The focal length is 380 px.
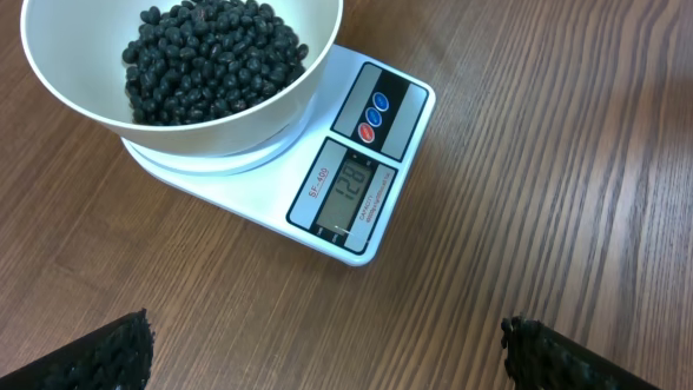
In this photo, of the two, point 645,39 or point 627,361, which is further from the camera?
point 645,39

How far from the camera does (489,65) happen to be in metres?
0.33

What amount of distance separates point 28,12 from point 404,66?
0.818ft

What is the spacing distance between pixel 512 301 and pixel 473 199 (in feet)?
0.25

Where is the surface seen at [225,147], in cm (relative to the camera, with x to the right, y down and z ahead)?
(-6.5, -2.5, 20.6)

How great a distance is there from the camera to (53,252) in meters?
0.25

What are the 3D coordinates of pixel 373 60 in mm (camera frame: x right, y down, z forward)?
(20, -103, 297)

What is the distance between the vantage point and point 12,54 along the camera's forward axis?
306mm

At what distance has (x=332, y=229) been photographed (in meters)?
0.25

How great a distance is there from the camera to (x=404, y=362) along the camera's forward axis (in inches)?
9.50

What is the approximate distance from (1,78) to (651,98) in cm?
53.3

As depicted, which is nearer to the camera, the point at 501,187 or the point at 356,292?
the point at 356,292

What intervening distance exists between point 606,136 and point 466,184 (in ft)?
0.42

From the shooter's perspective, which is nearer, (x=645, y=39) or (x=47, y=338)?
(x=47, y=338)

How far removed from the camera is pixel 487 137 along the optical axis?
0.997ft

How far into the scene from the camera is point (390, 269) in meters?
0.26

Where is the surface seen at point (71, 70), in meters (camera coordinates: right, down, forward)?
(-0.155, -0.070, 0.211)

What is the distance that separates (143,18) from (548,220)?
0.32m

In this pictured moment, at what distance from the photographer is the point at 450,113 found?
0.31 metres

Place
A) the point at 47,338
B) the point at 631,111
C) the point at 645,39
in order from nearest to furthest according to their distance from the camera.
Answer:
the point at 47,338, the point at 631,111, the point at 645,39

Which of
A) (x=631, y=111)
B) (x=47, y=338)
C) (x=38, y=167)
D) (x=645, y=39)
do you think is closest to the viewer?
(x=47, y=338)

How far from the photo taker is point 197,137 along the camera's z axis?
182 mm

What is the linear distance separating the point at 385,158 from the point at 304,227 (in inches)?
3.01
